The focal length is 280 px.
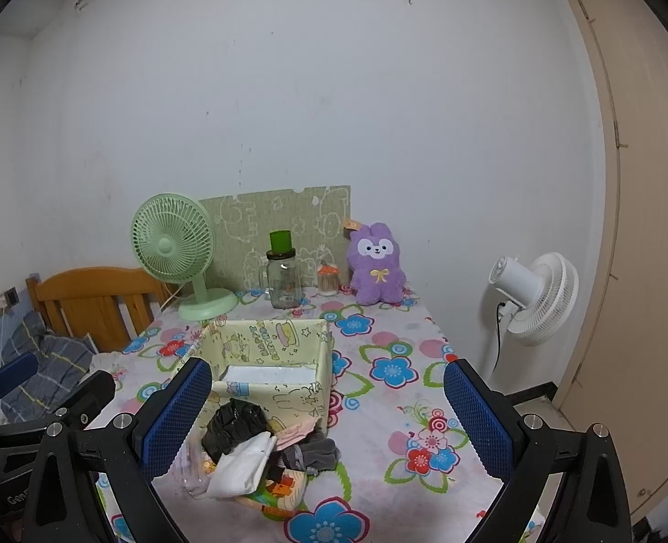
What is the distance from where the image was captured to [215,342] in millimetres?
421

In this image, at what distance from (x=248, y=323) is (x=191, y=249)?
25.5 centimetres

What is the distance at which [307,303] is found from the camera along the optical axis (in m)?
0.71

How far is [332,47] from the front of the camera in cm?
59.9

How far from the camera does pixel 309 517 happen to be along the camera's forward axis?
20.7cm

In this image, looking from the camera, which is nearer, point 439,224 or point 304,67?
point 304,67

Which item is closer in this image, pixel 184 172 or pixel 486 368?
pixel 184 172

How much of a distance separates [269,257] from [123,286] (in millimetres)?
580

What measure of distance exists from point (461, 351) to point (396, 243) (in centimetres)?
51.6

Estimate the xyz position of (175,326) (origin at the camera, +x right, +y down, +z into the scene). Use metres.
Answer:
(-0.394, 0.135, 0.611)

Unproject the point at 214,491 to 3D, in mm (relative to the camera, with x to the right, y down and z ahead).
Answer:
(-120, 223, 201)

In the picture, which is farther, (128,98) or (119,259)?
(119,259)

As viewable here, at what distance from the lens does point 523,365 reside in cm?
98.9

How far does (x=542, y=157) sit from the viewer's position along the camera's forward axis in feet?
2.31

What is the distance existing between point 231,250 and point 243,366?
0.43m

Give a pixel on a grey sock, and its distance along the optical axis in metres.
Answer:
[313, 454], 0.258 metres

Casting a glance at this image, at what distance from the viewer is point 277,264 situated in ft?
2.16

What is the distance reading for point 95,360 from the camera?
0.61 metres
